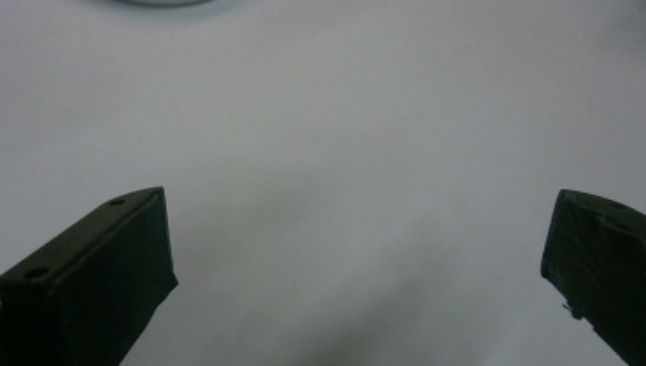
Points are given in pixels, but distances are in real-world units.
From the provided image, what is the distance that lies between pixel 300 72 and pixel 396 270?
0.114 meters

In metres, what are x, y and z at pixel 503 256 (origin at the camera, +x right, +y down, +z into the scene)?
(0.079, 0.032, 0.166)

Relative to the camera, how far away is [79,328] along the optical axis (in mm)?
61

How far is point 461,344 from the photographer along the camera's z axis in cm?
14.3

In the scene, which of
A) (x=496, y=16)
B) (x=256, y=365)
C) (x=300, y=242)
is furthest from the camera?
(x=496, y=16)

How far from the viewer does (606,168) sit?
0.206 m

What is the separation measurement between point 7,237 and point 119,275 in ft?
0.320

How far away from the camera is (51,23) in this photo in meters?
0.189

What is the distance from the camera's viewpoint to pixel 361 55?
218 mm

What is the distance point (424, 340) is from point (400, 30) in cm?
18.2

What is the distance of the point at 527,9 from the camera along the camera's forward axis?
27.8 centimetres

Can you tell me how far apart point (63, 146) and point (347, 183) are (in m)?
0.120

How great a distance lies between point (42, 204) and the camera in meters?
0.142

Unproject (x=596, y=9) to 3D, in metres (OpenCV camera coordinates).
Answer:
(0.212, -0.134, 0.295)

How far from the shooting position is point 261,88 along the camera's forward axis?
19.2cm

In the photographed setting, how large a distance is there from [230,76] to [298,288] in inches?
4.42

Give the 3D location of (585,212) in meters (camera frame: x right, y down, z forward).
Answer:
(0.053, 0.006, 0.076)

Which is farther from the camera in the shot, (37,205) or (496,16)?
(496,16)

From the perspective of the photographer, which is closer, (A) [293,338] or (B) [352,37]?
(A) [293,338]

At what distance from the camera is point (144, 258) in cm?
7.8

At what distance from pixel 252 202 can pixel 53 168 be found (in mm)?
80

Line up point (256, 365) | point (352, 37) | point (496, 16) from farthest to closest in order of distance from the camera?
1. point (496, 16)
2. point (352, 37)
3. point (256, 365)

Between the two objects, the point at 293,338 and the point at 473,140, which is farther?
the point at 473,140
